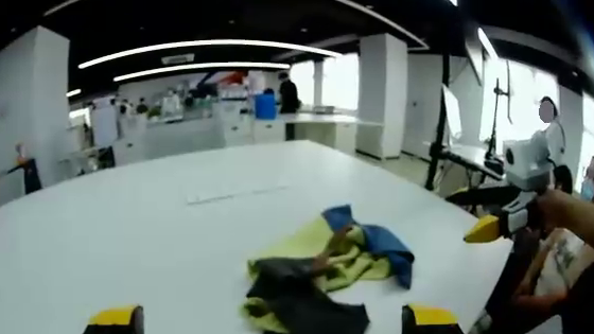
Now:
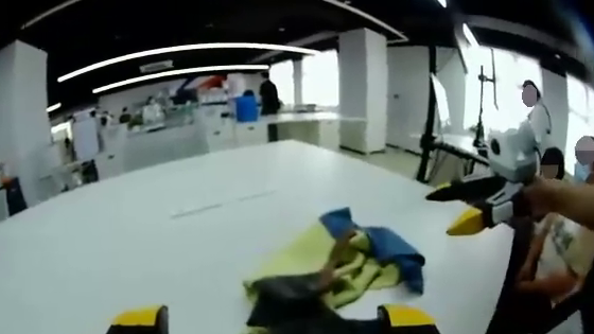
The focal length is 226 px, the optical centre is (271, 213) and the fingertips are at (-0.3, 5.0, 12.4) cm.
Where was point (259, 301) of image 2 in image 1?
[259, 277]
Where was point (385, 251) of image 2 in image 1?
[378, 247]
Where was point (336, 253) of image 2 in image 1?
[334, 244]
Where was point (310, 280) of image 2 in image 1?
[305, 263]
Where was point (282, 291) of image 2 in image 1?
[279, 270]
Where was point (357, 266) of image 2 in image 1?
[351, 257]
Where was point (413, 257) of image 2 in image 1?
[403, 254]
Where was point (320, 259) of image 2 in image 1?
[319, 247]
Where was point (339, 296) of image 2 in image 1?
[332, 282]
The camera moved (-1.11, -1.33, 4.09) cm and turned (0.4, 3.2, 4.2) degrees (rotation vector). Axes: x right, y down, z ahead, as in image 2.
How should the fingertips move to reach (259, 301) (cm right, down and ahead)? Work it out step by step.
Same point in image 1: (259, 277)
Lens distortion: too large to triangulate
Estimated depth ~ 24.4 cm
Right of the camera ~ -1.4 cm
Down from the camera ~ 10.0 cm
From the fingertips = (right, down, depth) - fingertips = (-1.4, 10.0, 24.4) - (-0.3, 5.0, 12.4) = (-1.1, 5.0, 12.0) cm
Between the fingers? no
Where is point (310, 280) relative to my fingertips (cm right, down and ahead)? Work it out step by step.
Same point in image 1: (305, 263)
Lens distortion: too large to triangulate
Estimated depth ~ 25.7 cm
Right of the camera ~ 4.6 cm
Down from the camera ~ 7.9 cm
From the fingertips = (right, down, depth) - fingertips = (4.6, 7.9, 25.7) - (-0.3, 5.0, 12.4) = (4.9, 2.9, 13.3) cm
Between the fingers? no
